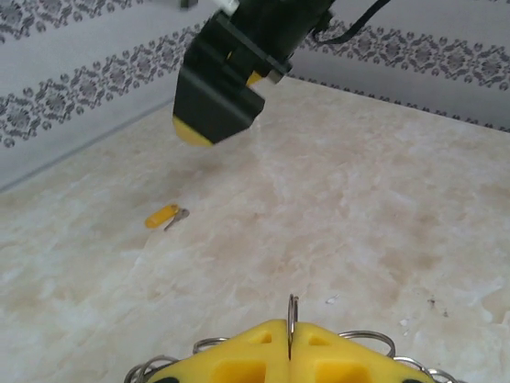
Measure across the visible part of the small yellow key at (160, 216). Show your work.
True span ≈ 4.7 cm
Opposite edges: (146, 225), (178, 206)
Span in the image = √((178 − 146)² + (225 − 206)²) = 37 px
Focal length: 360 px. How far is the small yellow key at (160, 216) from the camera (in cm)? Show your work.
Distance from the camera = focal length × true span ÷ span in the image = 360 × 4.7 ÷ 37 = 45.7 cm
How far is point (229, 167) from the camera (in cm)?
54.5
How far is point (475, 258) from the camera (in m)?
0.401
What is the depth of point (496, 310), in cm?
35.3
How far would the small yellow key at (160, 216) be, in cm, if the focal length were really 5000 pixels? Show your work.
Distance from the camera = focal length × true span ÷ span in the image = 5000 × 4.7 ÷ 37 = 635.1 cm
